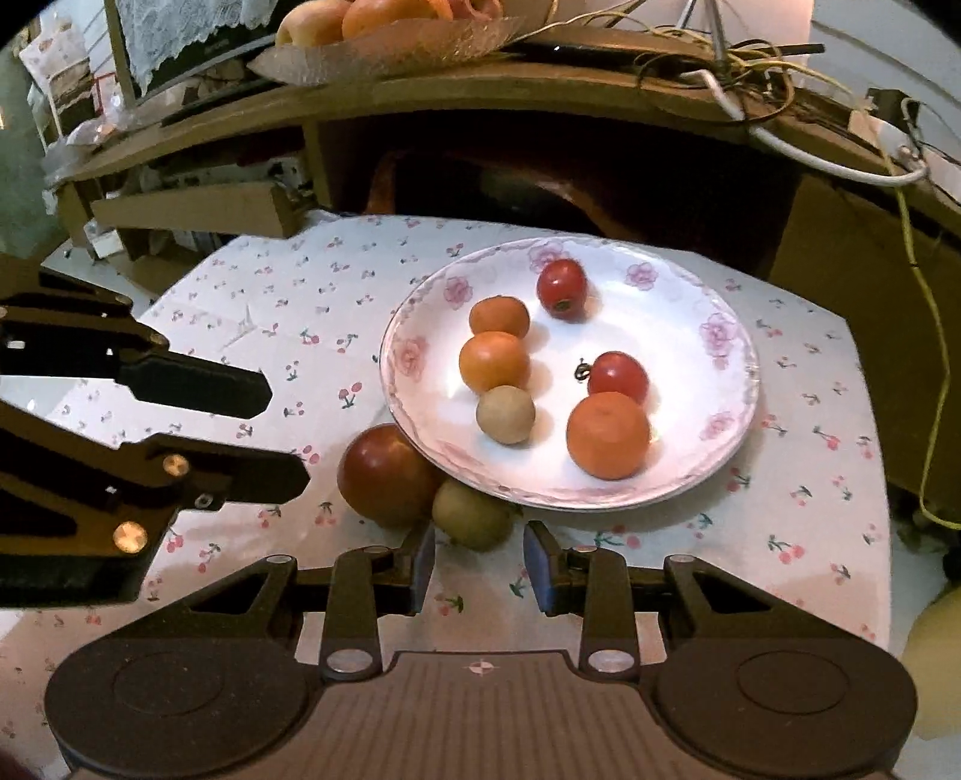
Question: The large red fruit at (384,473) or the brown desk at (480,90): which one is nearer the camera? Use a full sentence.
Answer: Of the large red fruit at (384,473) and the brown desk, the shallower in depth is the large red fruit.

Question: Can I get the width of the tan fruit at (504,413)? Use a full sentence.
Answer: The width across the tan fruit at (504,413) works out to 2.6 centimetres.

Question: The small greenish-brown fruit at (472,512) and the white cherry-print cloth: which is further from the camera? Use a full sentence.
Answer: Between the small greenish-brown fruit at (472,512) and the white cherry-print cloth, the one lying at greater depth is the white cherry-print cloth.

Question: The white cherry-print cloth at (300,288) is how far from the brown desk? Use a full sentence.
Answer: The brown desk and the white cherry-print cloth sit about 19.8 centimetres from each other.

